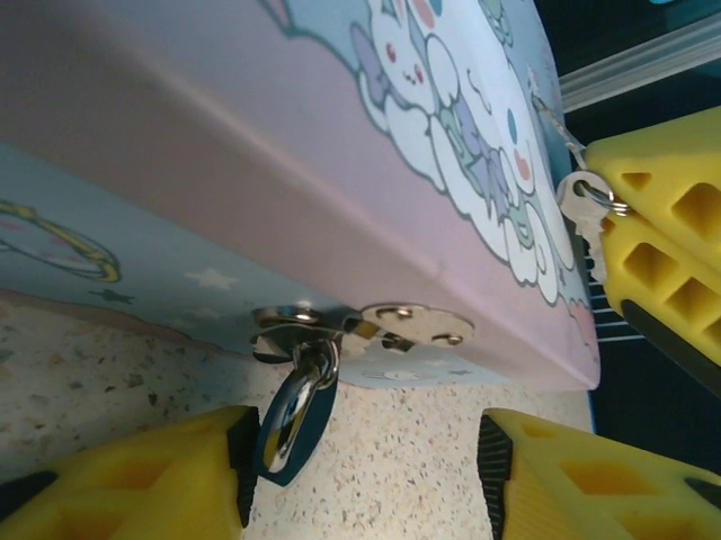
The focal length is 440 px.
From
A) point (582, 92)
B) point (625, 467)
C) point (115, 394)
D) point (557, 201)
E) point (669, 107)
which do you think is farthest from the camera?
point (582, 92)

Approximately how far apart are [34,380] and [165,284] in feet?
0.117

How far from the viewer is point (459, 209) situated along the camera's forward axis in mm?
62

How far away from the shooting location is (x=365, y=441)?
0.150 m

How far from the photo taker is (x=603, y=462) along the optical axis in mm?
68

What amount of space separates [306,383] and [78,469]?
3.7 centimetres

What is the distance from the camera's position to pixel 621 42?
1.916 feet

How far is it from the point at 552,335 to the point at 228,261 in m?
0.065

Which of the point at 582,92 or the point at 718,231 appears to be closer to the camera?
the point at 718,231

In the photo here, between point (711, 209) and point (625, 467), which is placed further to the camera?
point (711, 209)

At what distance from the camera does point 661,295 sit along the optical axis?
0.107 metres

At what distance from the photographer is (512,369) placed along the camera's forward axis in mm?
92

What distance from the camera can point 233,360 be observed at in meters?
0.112

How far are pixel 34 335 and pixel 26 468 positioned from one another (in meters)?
0.022

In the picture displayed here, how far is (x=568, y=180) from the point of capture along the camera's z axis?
112mm

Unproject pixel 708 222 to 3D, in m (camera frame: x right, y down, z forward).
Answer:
(0.077, -0.011, 0.097)

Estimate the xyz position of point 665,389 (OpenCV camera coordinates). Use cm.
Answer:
(35.0, 13.8, 49.7)

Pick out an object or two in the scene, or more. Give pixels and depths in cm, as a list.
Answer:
- silver key (585, 215): 11.2 cm
- metal hasp (361, 326): 7.3 cm
- padlock (293, 399): 7.8 cm
